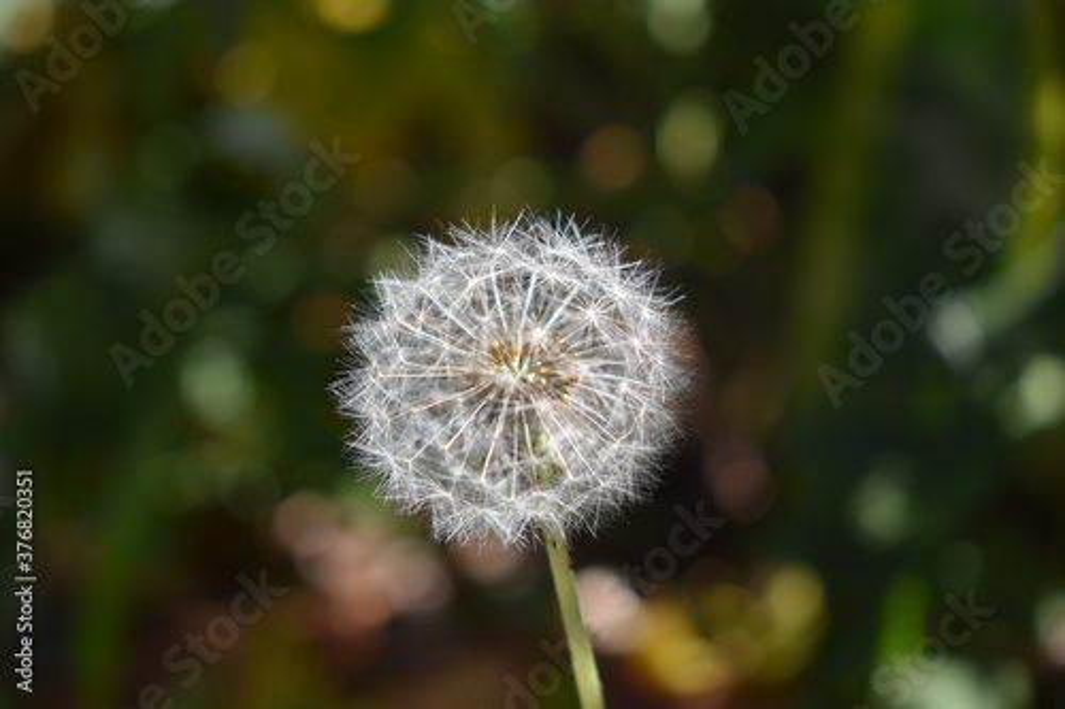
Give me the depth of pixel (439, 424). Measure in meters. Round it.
0.28

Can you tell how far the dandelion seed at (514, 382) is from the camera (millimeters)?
266

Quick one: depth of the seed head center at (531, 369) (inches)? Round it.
11

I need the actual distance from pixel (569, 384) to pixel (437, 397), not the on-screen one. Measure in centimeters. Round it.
2

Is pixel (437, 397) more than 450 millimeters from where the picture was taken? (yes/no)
no

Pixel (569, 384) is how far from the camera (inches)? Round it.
11

